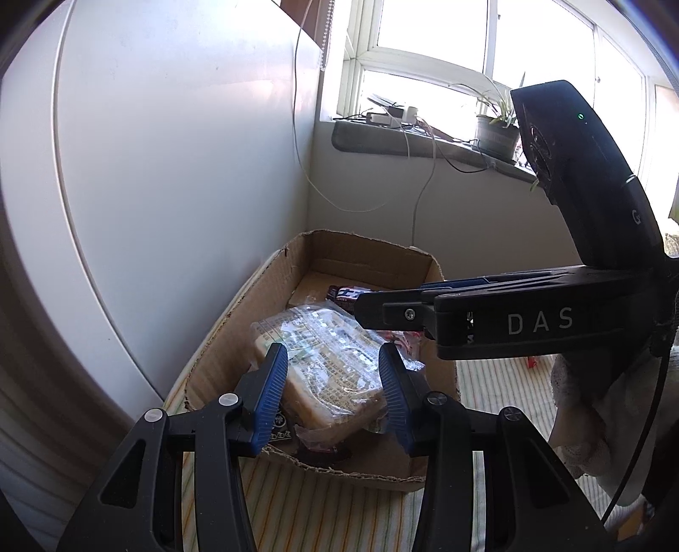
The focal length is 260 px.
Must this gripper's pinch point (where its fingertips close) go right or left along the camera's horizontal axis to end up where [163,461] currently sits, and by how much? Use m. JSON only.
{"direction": "left", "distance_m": 0.047}

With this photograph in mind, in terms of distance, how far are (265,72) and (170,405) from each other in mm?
401

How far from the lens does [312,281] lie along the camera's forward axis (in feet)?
1.091

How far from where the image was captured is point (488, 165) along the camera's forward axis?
0.552 m

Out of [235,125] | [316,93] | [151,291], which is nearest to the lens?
[151,291]

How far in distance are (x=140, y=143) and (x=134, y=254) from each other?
8.1cm

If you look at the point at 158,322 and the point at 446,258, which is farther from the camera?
the point at 446,258

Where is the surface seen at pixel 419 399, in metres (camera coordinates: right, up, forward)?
(0.028, -0.039, 0.077)

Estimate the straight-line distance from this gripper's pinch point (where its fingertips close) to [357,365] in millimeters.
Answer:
48

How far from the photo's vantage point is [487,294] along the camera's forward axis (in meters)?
0.066

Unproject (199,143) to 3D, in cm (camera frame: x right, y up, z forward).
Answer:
(-12.5, 12.8, 19.4)

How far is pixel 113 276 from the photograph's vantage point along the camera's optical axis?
13.0 centimetres

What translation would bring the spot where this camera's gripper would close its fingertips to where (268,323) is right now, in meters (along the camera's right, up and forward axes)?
(-0.051, 0.003, 0.066)

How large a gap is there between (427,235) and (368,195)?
0.646 ft

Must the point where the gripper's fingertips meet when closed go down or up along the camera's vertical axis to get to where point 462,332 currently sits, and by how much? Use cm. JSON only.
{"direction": "up", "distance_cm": 2.0}

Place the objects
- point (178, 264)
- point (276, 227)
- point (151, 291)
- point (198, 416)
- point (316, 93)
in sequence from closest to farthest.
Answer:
point (198, 416) → point (151, 291) → point (178, 264) → point (276, 227) → point (316, 93)

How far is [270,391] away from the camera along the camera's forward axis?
8.8cm

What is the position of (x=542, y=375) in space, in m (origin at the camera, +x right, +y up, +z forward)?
(0.261, -0.118, 0.236)

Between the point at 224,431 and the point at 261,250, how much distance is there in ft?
1.269

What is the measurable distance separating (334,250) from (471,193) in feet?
1.617

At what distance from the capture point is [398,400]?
83mm

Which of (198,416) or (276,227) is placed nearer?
(198,416)

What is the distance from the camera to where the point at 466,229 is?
657 mm

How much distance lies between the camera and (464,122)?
1097 mm

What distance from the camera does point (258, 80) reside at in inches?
9.94

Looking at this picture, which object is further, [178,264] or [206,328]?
[206,328]

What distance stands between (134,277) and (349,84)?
1.355 meters
